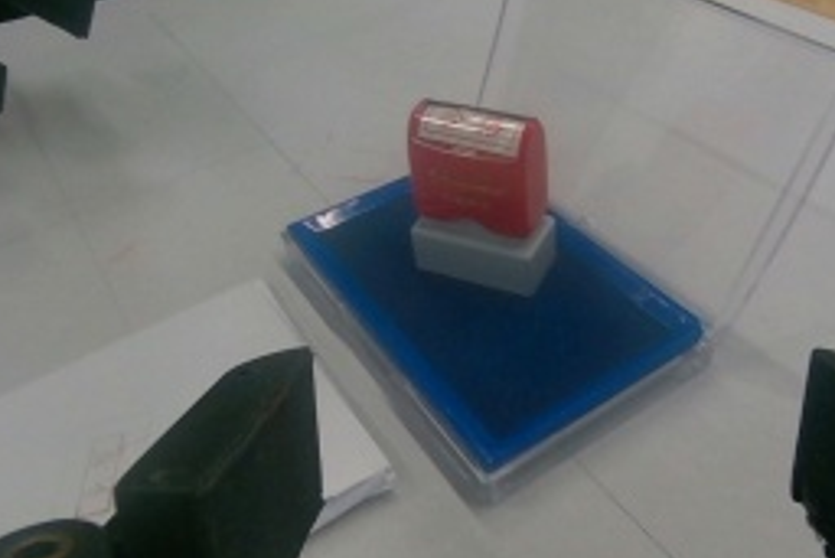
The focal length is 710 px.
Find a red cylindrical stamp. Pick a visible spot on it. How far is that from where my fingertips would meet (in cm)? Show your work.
Where the fingertips would meet: at (550, 409), depth ≈ 11.2 cm
Red cylindrical stamp: at (477, 155), depth ≈ 20.3 cm
Forward = object depth - fingertip depth = 20.3 - 11.2 = 9.1 cm
Right of the fingertips ≈ -1.3 cm
Down from the fingertips ≈ -6.6 cm
Straight-line distance = √(forward² + right² + down²) = √(9.1² + (-1.3)² + (-6.6)²) = 11.3 cm
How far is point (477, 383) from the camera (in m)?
0.206
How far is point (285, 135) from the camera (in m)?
0.338
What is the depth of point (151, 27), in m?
0.429
